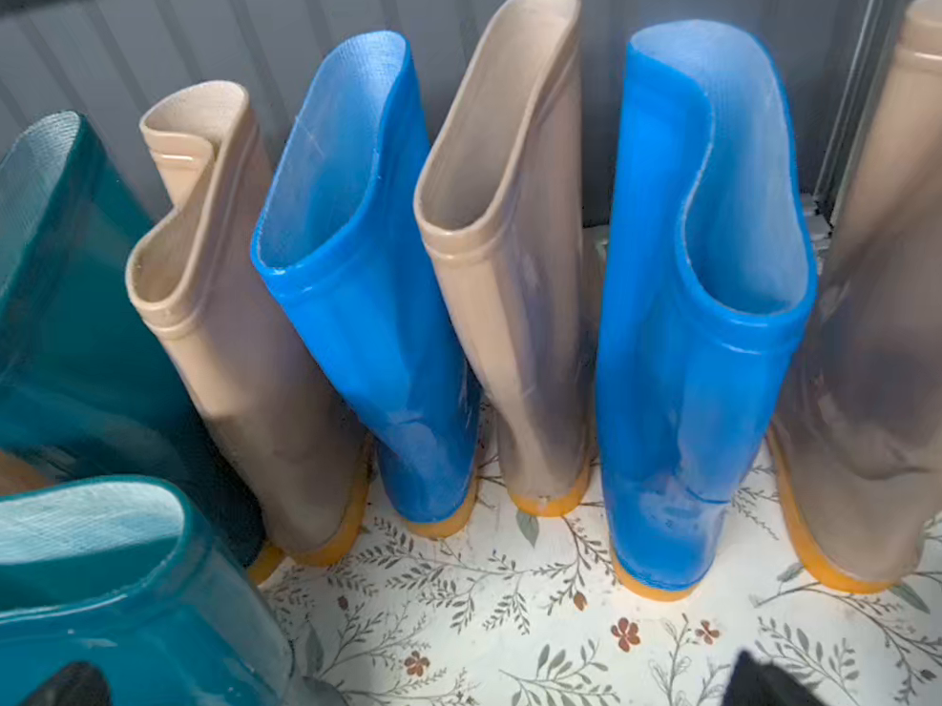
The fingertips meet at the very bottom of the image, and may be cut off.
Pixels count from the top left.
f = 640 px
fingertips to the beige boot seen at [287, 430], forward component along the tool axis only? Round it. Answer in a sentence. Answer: Along the tool axis, the beige boot seen at [287, 430] sits beyond the tool tip by 0.22m.
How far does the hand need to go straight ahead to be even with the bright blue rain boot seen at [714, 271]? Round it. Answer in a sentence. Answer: The remaining forward travel before the fingers are even with the bright blue rain boot seen at [714, 271] is 0.13m.
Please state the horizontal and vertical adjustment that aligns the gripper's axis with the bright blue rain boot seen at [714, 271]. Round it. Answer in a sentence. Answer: The lateral and vertical move bringing the gripper in line with the bright blue rain boot seen at [714, 271] is 0.09m to the right and 0.01m up.
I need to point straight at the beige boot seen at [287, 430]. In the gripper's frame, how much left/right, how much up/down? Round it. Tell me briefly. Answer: Shift 0.08m to the left and 0.11m down.
